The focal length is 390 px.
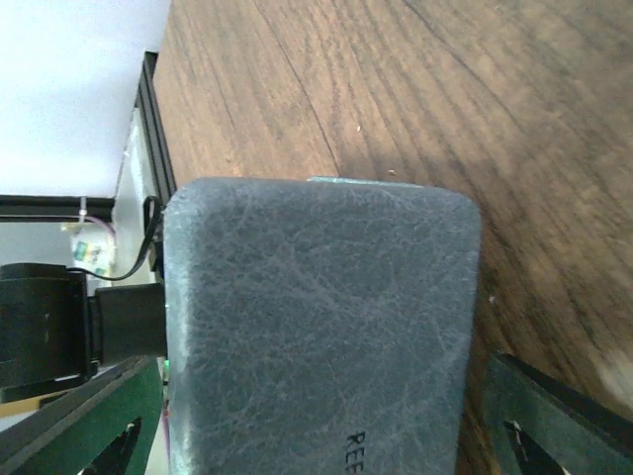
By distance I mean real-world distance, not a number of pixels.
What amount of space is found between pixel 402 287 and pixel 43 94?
1.734 feet

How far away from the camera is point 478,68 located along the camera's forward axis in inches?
4.29

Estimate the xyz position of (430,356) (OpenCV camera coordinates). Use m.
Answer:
(0.025, 0.026, 0.082)

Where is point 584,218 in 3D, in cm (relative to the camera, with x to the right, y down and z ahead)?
(6.2, -0.4, 8.8)

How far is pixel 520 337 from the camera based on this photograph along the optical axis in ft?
0.332

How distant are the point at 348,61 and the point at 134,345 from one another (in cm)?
25.6

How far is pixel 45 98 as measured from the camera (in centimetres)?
45.0

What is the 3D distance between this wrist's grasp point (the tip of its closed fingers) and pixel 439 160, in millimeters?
74

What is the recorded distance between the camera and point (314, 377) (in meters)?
0.068

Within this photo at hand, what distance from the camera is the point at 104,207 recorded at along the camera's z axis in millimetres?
627

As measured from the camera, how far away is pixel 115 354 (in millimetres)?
286

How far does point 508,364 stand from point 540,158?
5.1cm

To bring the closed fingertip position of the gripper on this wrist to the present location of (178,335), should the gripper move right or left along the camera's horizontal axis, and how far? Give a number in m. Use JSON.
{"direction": "left", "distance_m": 0.022}

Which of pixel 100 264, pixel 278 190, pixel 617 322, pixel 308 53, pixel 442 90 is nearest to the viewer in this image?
pixel 278 190

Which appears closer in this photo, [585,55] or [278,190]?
[278,190]

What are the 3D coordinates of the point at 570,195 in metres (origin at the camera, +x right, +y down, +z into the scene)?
(0.061, -0.010, 0.091)

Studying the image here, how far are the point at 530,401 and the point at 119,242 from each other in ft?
2.052

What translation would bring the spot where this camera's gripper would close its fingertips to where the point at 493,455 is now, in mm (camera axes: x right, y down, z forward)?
(49, 27, 13)

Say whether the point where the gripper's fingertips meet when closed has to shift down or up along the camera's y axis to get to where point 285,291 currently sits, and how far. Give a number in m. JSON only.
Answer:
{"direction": "up", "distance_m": 0.026}

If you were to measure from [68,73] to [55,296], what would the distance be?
1.003 feet

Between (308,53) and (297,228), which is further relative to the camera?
(308,53)

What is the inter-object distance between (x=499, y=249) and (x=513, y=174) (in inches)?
0.80

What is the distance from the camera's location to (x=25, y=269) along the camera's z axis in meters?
0.255

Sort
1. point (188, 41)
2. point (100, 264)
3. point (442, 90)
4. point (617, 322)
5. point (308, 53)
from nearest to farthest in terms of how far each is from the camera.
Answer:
point (617, 322) → point (442, 90) → point (308, 53) → point (188, 41) → point (100, 264)

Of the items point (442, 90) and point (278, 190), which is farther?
point (442, 90)

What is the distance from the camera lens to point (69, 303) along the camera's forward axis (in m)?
0.267

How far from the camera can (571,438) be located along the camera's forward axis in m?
0.066
